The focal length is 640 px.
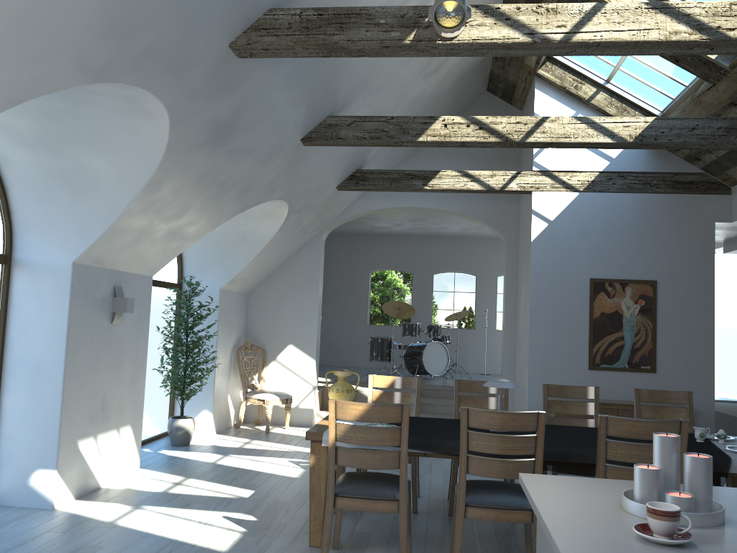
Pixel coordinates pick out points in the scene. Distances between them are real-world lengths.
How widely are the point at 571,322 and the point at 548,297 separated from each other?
0.38 meters

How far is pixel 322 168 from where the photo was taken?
690cm

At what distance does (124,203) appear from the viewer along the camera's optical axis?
467 cm

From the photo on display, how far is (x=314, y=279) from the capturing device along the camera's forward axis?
9.03m

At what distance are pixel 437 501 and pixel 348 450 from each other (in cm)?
202

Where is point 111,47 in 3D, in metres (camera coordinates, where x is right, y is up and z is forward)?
(-1.30, 1.16, 3.22)

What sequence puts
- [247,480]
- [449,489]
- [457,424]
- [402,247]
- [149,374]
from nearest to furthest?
[457,424]
[449,489]
[247,480]
[149,374]
[402,247]

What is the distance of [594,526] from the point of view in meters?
1.86

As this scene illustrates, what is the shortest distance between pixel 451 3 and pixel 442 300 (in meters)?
10.8

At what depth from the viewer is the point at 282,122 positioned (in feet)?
17.4

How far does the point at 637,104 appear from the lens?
7308mm

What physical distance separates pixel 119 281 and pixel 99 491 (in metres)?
1.73

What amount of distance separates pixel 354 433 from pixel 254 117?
2.59 m

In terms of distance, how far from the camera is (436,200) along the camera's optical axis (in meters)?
8.92

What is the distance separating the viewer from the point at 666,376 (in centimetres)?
717

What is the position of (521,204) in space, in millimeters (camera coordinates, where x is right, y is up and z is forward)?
(2058, 973, 8586)

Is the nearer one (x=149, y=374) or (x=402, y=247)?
(x=149, y=374)

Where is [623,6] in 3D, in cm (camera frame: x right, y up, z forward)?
(145, 153, 363)

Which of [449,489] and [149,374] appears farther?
[149,374]

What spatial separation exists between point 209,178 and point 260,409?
444 cm

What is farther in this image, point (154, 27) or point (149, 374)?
point (149, 374)

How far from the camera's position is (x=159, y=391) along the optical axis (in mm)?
7530

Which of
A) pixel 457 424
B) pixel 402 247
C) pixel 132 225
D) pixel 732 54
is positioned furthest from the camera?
pixel 402 247
